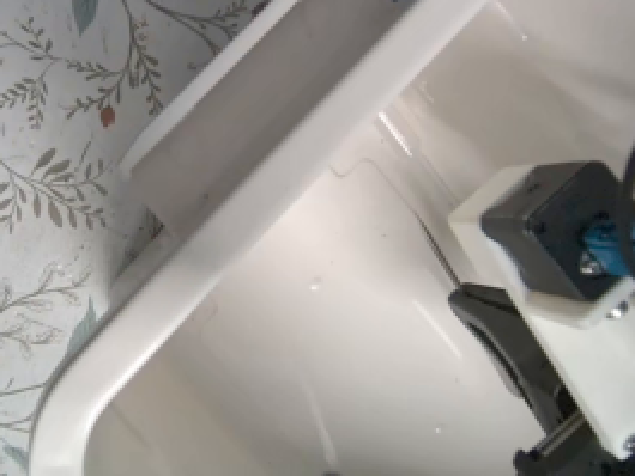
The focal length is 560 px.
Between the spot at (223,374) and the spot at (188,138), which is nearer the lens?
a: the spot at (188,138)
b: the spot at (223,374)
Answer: a
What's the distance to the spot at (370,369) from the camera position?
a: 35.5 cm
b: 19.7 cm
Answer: a
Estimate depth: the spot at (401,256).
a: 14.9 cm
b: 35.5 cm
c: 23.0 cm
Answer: b
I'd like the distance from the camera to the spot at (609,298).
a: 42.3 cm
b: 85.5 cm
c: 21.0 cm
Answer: c
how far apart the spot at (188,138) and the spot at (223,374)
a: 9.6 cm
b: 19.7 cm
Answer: b
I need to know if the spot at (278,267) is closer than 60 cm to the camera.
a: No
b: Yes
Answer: b
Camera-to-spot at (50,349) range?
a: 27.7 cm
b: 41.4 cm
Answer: a
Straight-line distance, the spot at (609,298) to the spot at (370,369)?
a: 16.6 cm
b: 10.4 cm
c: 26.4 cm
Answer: a
